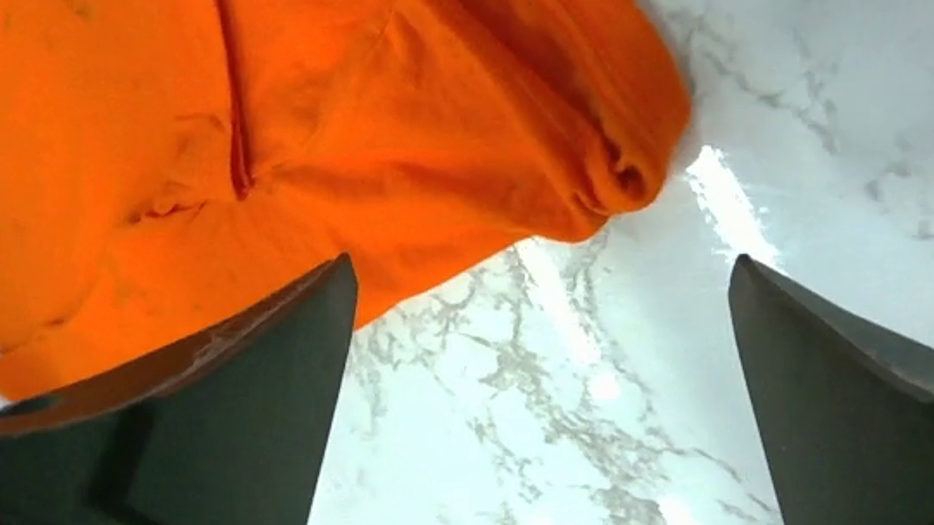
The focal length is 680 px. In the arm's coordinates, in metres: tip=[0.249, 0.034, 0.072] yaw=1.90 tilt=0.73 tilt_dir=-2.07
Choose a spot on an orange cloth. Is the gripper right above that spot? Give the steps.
Orange cloth: pixel (304, 31)
Where the gripper would land: (634, 202)
Offset right in the picture ≈ -0.135 m
Offset up in the picture ≈ 0.038 m
Picture right, in the arm's axes = (cos(yaw), sin(yaw)) = (cos(1.90), sin(1.90)) = (-0.323, 0.946)
Picture up, in the arm's axes = (-sin(yaw), cos(yaw)) = (-0.946, -0.323)
Move = offset right × picture right + offset up × picture up = -0.135 × (-0.323, 0.946) + 0.038 × (-0.946, -0.323) = (0.008, -0.140) m
Target = tip + move = (0.249, 0.034) + (0.008, -0.140) = (0.257, -0.106) m
Length of the move = √(0.008² + (-0.140)²) = 0.140 m
Lined up (within 0.02 m)? 0.140 ≥ 0.02, so no
